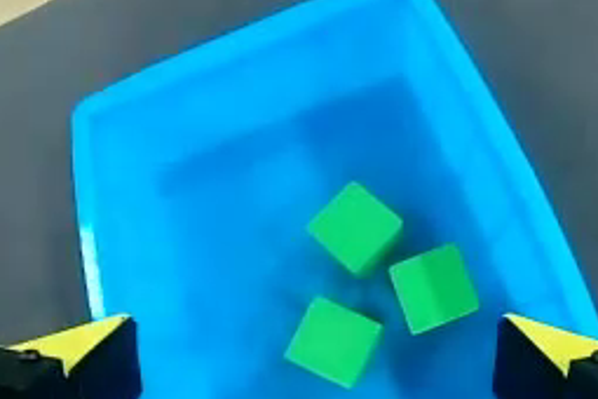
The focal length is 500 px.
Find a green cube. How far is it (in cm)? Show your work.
Position in the image: (437, 294)
Endpoints: (398, 302), (466, 276)
Span in the image = √((466 − 398)² + (302 − 276)²) = 73 px
Actual span ≈ 2.9 cm
Depth = focal length × actual span / span in the image = 500 × 2.9 / 73 = 19.9 cm
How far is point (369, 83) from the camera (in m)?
0.263
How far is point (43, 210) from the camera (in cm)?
27.8
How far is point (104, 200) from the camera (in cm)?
20.1
